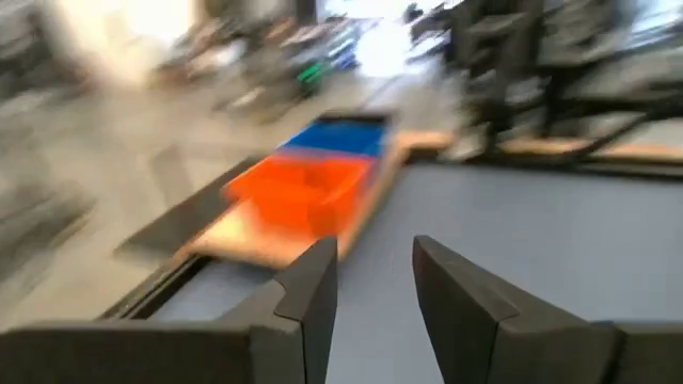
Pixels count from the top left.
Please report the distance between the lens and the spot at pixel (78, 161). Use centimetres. approximately 332.3 cm
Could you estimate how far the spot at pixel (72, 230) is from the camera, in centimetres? approximately 231.1 cm
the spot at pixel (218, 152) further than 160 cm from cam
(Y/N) Y
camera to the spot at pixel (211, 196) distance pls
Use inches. approximately 100.0 in
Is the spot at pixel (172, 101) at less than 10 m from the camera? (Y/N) Y
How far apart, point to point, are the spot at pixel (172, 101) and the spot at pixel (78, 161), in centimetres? approximately 172.7 cm
